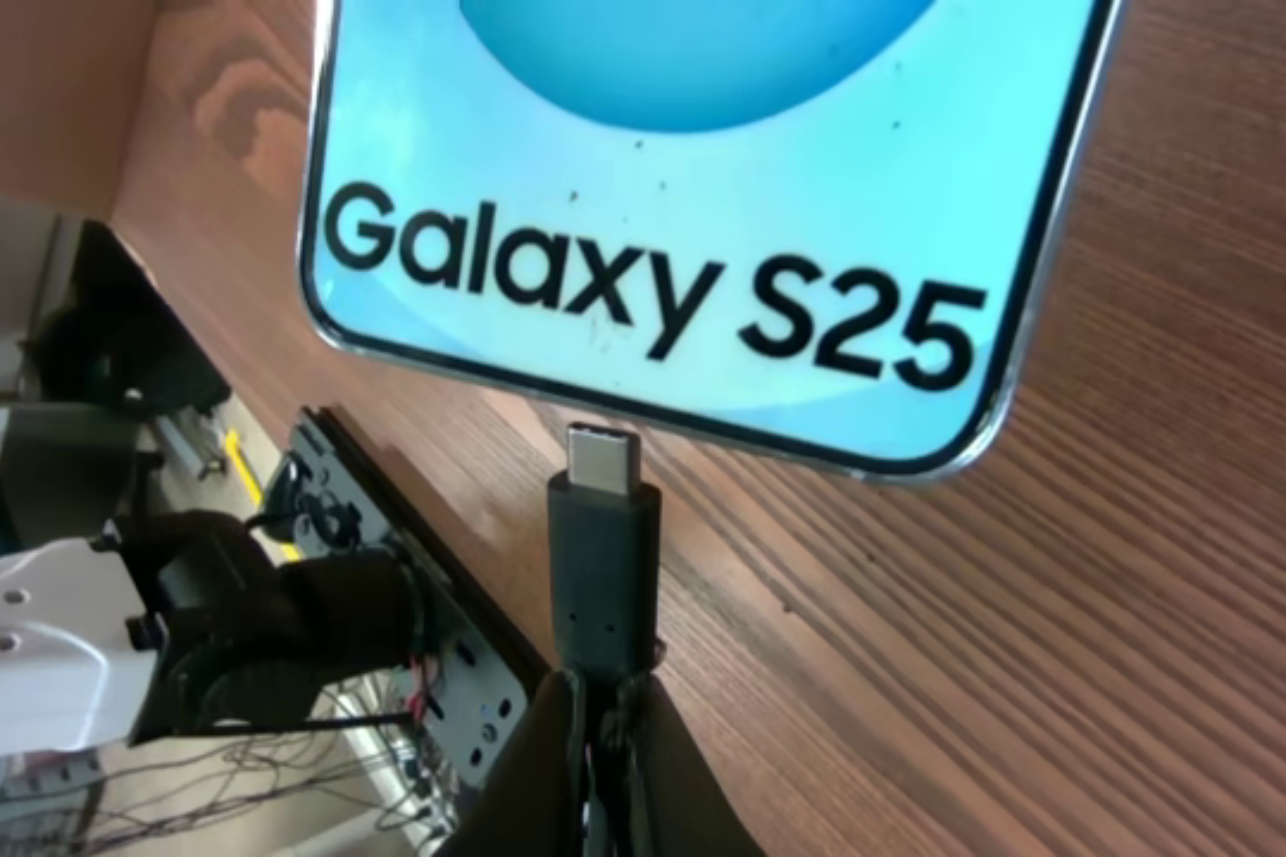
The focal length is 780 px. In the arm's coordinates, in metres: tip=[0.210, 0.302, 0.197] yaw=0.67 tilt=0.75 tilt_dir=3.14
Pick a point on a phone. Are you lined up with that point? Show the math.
Phone: pixel (684, 213)
Where the gripper would land if lowered vertically: (969, 535)
Offset right in the image ≈ 0.022 m (as if seen from straight overhead; perspective puts the point's pixel left of the landing spot)
Offset up in the image ≈ 0.053 m
Image right, in the arm's axes = (cos(yaw), sin(yaw)) = (cos(0.67), sin(0.67)) = (0.784, 0.621)
Image up, in the arm's axes = (-sin(yaw), cos(yaw)) = (-0.621, 0.784)
Move = offset right × image right + offset up × image up = 0.022 × (0.784, 0.621) + 0.053 × (-0.621, 0.784) = (-0.016, 0.055) m
New position = tip + move = (0.210, 0.302) + (-0.016, 0.055) = (0.194, 0.357) m
Length of the move = √((-0.016)² + 0.055²) = 0.057 m
Lined up (within 0.02 m)? 0.057 ≥ 0.02, so no
